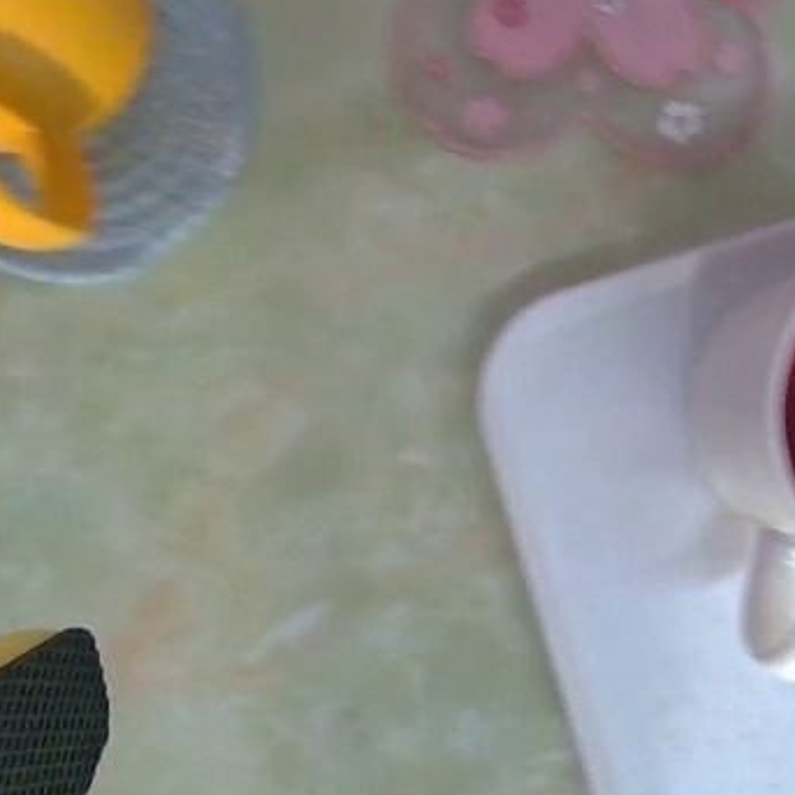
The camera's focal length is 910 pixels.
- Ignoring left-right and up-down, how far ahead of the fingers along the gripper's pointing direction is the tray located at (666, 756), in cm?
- 10.9 cm
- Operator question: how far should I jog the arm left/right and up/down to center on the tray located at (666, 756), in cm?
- Right: 3.9 cm, down: 17.1 cm
